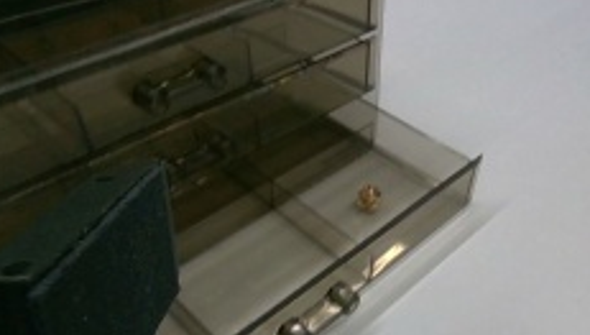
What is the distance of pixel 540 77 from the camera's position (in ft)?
1.26

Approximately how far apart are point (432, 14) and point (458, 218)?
0.26 metres

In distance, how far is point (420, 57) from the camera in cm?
41.3

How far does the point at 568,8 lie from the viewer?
0.48m

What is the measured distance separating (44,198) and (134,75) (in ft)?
0.17

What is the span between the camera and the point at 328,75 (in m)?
0.27

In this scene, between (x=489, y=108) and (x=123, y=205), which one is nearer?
(x=123, y=205)

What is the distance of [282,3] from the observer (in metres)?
0.23

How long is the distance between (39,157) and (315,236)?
0.12 meters

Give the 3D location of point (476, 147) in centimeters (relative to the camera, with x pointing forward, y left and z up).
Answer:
(32.2, -10.8, 1.2)

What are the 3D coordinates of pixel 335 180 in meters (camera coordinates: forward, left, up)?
(0.299, -0.023, -0.007)

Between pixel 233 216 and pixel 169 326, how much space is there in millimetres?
66

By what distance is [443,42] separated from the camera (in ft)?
1.42

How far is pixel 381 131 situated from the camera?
30.0 centimetres

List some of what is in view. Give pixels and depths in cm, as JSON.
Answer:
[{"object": "bottom drawer", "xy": [333, 239], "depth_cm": 25.0}]

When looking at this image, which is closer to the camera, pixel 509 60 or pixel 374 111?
pixel 374 111

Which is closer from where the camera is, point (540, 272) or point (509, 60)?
point (540, 272)

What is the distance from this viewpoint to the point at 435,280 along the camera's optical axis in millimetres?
243
